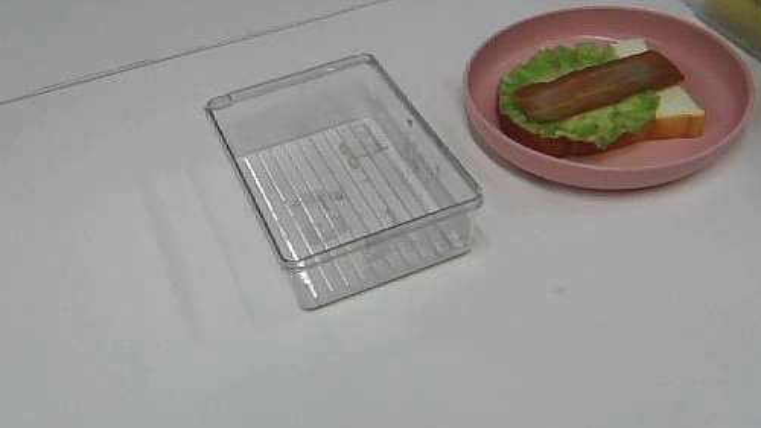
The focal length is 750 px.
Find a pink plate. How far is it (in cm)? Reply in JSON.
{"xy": [717, 76], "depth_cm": 58.0}
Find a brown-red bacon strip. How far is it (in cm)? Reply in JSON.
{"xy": [595, 87], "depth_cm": 55.6}
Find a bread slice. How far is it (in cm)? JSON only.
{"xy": [681, 118], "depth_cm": 54.3}
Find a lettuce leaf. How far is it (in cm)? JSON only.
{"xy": [603, 125], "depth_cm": 53.6}
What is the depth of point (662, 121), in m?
0.545
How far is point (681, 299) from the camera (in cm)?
46.3
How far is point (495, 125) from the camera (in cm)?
57.3
